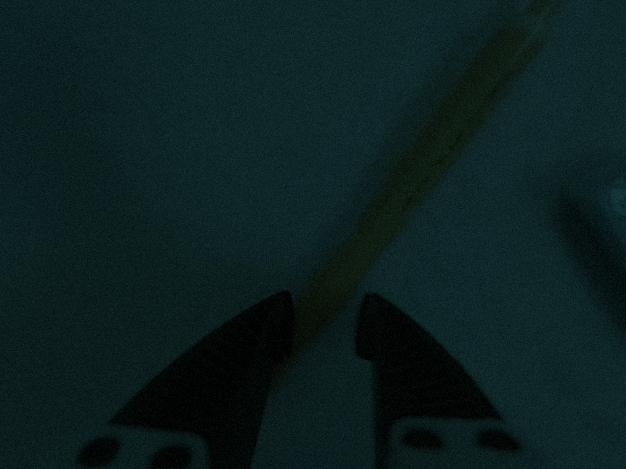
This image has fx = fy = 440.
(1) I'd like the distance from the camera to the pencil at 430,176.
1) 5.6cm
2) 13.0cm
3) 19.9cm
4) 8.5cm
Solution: 2)
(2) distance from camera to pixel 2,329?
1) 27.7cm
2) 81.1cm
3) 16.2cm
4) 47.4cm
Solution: 3)
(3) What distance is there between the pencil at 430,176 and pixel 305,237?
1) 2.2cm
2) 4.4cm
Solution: 2)
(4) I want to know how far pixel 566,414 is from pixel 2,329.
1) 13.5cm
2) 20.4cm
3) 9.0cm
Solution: 2)
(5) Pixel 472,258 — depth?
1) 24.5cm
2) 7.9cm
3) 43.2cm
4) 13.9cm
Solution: 4)
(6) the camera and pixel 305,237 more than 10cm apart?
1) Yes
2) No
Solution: 1)
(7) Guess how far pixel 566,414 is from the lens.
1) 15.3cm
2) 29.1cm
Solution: 1)
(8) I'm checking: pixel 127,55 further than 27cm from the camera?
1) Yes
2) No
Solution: 2)
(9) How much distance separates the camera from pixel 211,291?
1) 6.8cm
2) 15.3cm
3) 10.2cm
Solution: 2)
